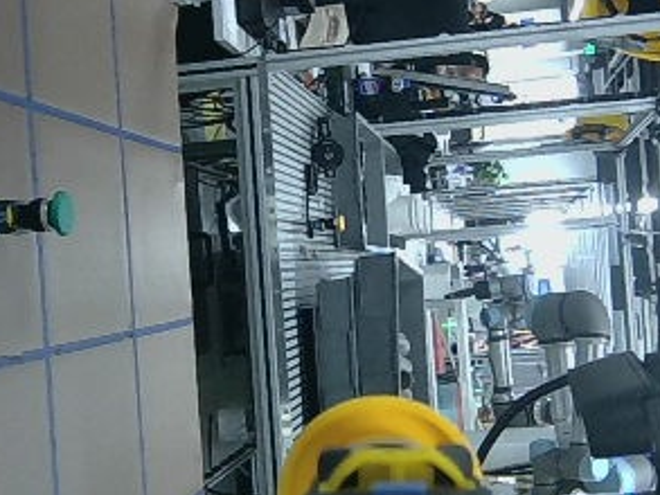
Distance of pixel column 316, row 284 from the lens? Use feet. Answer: 8.0 feet
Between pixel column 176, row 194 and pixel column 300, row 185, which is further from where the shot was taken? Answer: pixel column 300, row 185
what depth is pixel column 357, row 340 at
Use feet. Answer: 7.6 feet
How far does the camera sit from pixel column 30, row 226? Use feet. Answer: 2.9 feet
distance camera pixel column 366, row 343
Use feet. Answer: 7.6 feet
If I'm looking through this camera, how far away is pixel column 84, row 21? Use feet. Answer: 3.8 feet
